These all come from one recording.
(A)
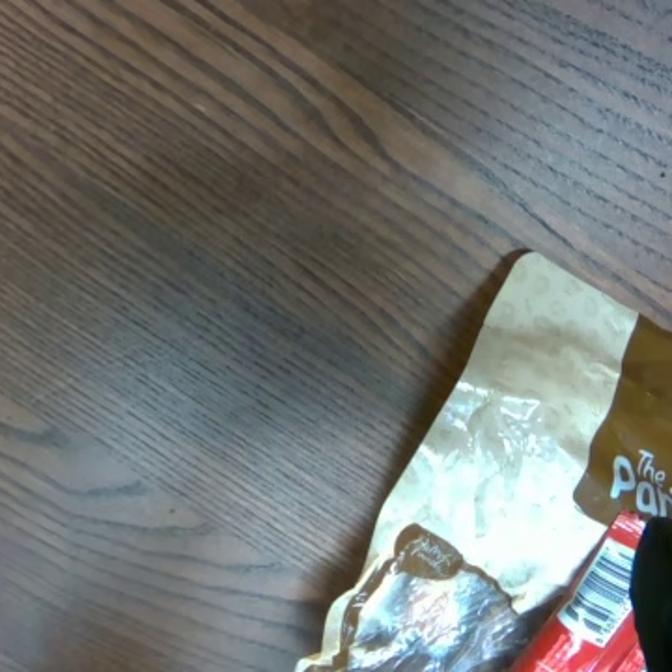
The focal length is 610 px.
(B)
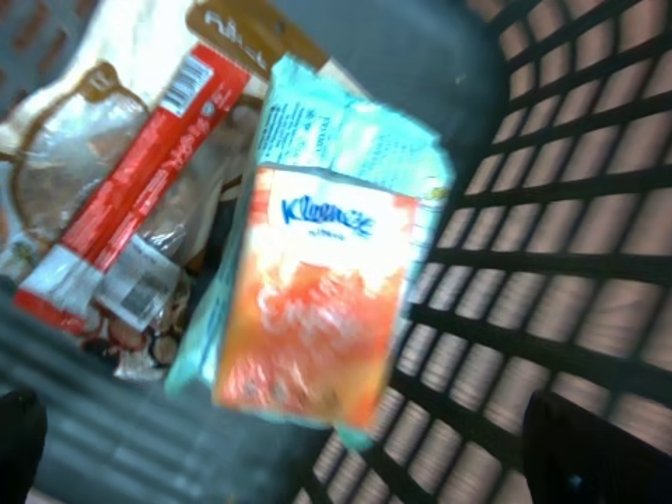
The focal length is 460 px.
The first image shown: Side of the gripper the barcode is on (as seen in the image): right
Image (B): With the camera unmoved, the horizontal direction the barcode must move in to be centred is right.
